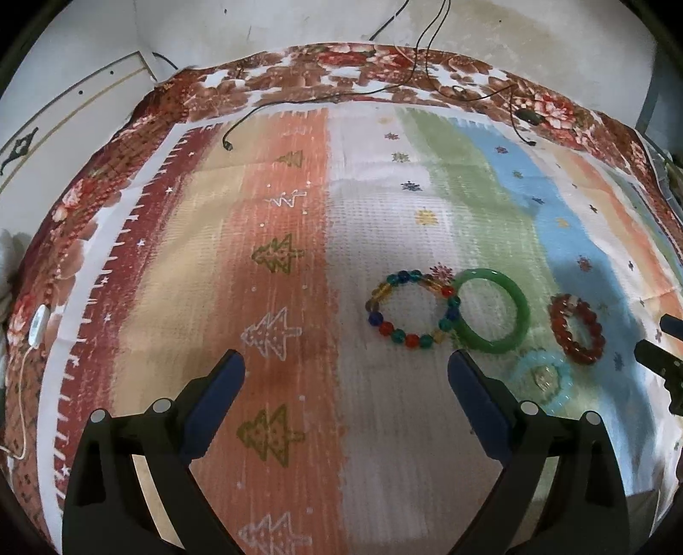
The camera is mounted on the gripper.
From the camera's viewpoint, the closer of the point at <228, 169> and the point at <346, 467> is the point at <346, 467>.
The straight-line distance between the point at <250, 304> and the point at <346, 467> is 5.0 inches.
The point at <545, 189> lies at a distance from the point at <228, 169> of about 17.0 inches.
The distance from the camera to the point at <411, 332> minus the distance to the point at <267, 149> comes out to -5.2 inches.
